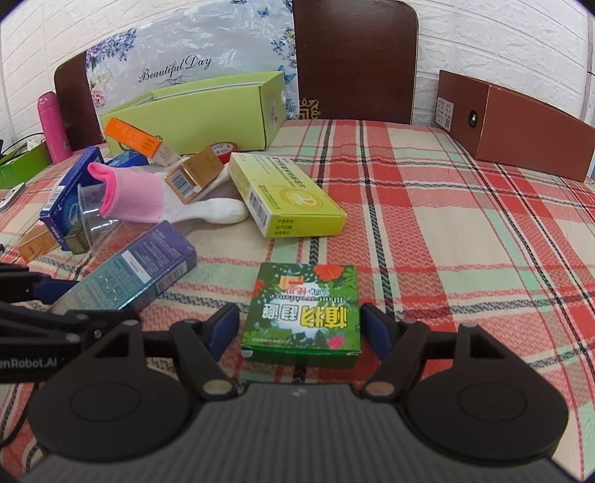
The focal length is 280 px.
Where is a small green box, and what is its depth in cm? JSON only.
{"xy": [302, 319], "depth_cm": 12.6}
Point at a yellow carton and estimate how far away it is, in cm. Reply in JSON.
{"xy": [286, 203], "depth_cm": 20.5}
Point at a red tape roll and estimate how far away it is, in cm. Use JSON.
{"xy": [224, 148], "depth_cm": 33.0}
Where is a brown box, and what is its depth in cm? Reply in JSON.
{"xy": [501, 125], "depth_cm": 27.5}
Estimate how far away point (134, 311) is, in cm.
14.4
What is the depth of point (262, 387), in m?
0.056
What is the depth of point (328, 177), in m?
0.295
